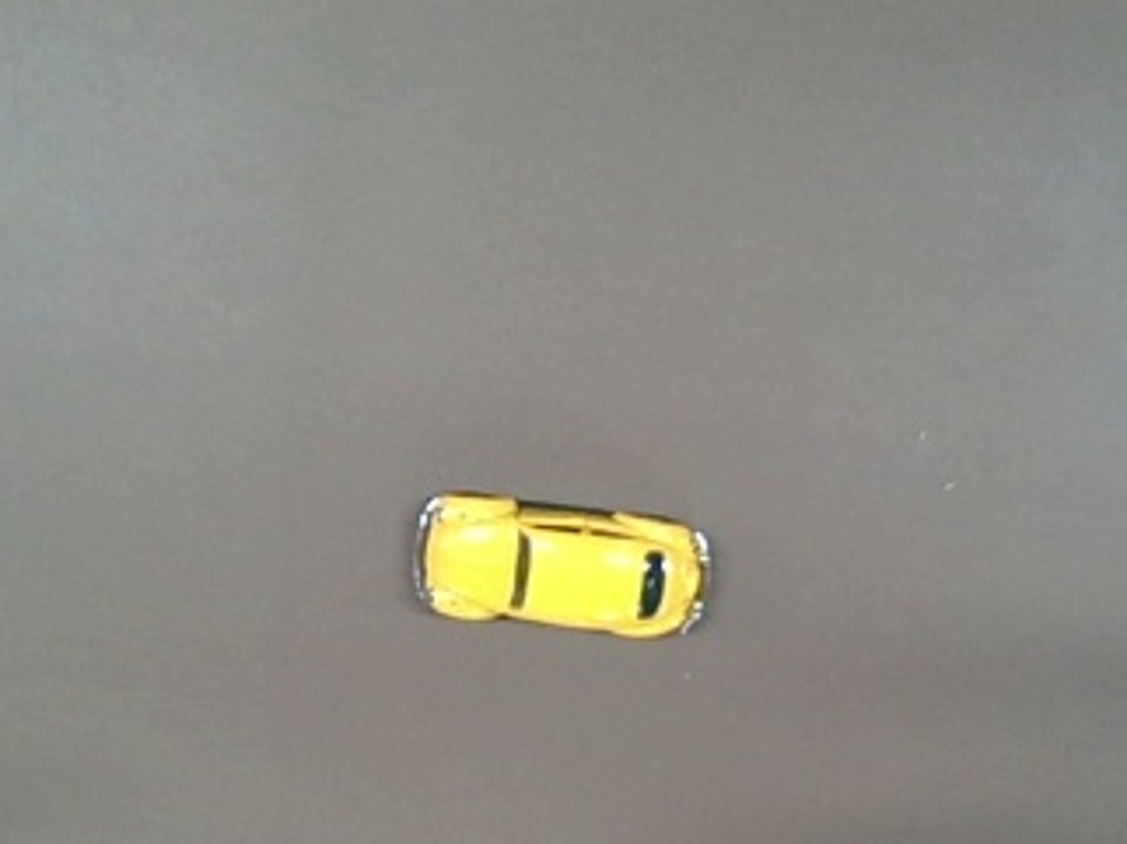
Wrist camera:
Input: What's the yellow beetle car's width? Give it in cm.
Output: Roughly 4.5 cm.
Input: From where this photo was taken, how far away is the yellow beetle car? Give it in cm.
Output: Roughly 51.1 cm.
Input: What is the length of the yellow beetle car at its widest or tallest, whichever is longer? Give it in cm.
Output: Roughly 11.3 cm.
